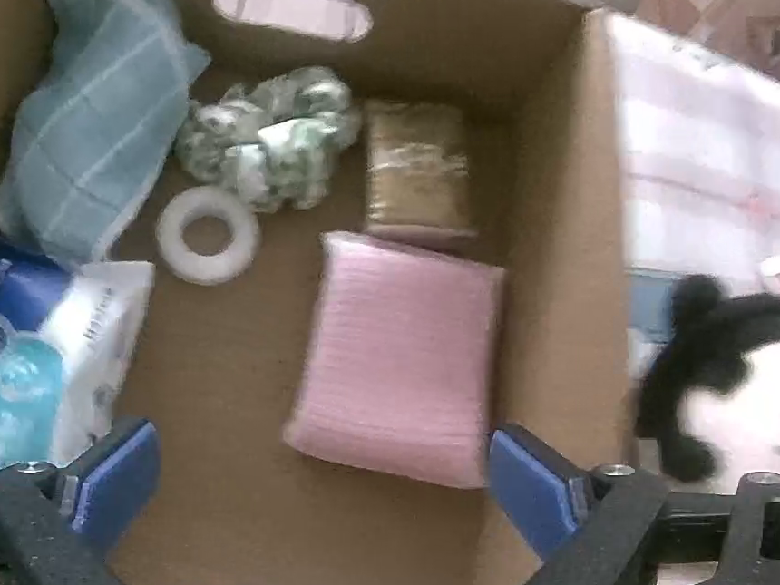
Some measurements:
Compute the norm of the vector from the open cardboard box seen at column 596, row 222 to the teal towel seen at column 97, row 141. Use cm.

21.3 centimeters

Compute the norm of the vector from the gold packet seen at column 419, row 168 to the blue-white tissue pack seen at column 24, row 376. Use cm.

20.5 centimeters

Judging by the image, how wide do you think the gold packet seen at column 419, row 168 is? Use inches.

2.0 inches

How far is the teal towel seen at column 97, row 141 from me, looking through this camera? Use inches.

11.3 inches

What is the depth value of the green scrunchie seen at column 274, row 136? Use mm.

314 millimeters

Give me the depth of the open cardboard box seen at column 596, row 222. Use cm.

24.8 centimeters

